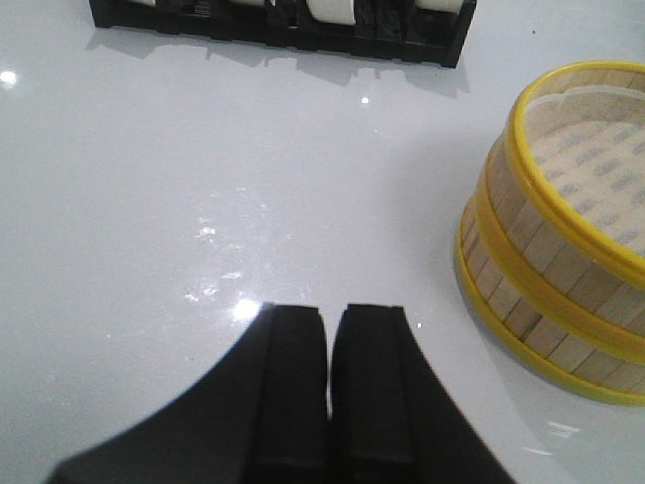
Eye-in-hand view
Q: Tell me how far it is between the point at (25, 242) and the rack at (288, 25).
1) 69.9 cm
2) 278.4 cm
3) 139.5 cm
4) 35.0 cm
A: 4) 35.0 cm
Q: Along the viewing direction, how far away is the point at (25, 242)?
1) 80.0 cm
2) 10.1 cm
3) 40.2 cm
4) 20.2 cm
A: 3) 40.2 cm
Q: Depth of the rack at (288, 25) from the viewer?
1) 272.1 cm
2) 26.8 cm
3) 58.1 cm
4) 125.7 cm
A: 3) 58.1 cm
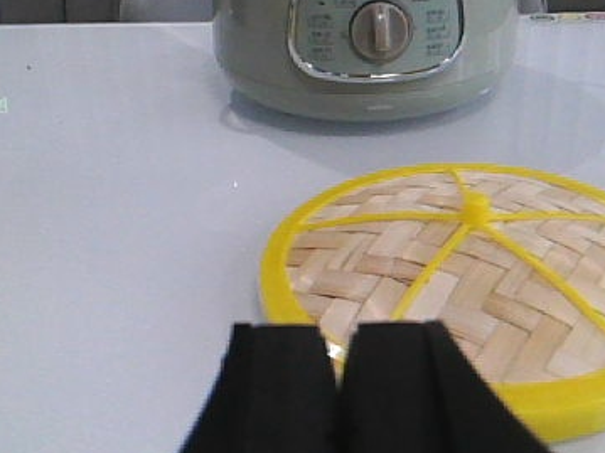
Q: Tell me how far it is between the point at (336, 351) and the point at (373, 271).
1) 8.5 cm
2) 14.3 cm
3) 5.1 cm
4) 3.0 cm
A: 3) 5.1 cm
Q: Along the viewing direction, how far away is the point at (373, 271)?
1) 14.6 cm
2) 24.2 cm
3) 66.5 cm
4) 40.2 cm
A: 4) 40.2 cm
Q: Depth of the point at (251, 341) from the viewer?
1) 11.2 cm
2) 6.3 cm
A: 1) 11.2 cm
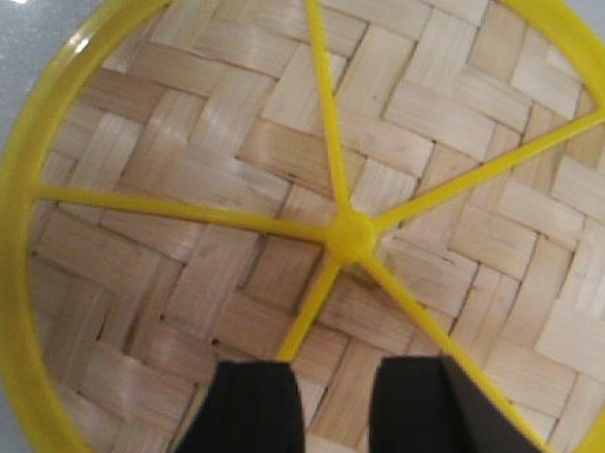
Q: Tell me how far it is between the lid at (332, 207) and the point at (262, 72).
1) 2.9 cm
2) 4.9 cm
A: 2) 4.9 cm
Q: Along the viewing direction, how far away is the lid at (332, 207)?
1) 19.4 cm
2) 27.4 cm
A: 1) 19.4 cm
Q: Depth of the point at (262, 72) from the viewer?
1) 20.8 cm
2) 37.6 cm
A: 1) 20.8 cm
